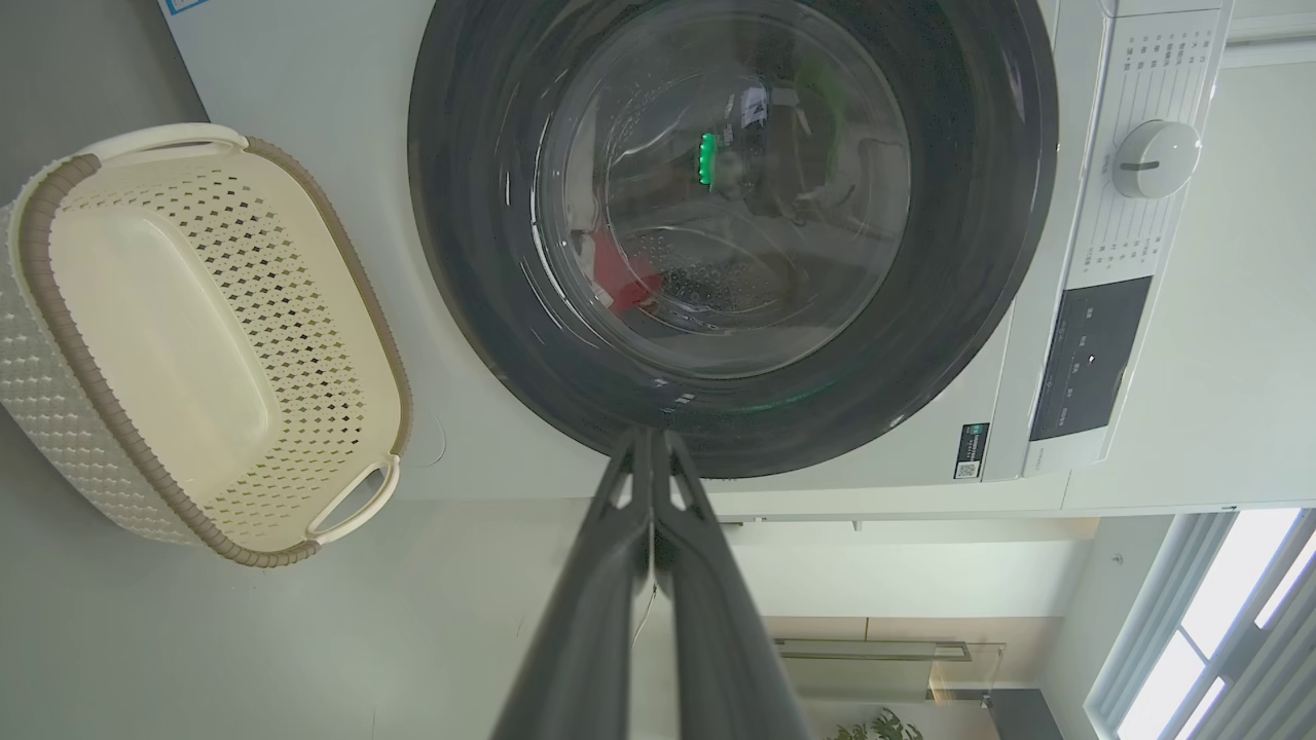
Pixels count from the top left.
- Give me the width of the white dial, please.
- 5.9 centimetres
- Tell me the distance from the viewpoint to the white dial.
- 35.2 centimetres
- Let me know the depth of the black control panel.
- 43.6 centimetres
